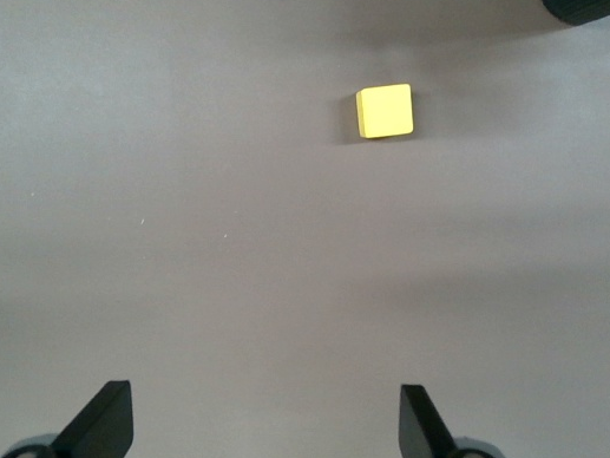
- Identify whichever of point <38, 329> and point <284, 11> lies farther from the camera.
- Point <38, 329>.
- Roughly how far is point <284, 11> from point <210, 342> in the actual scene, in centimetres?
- 40.0 centimetres.
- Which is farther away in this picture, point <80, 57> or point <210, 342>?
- Point <210, 342>.
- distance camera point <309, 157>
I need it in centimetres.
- 52.7 centimetres.
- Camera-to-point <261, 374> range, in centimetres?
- 58.4 centimetres.
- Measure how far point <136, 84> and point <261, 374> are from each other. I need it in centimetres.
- 38.1 centimetres.
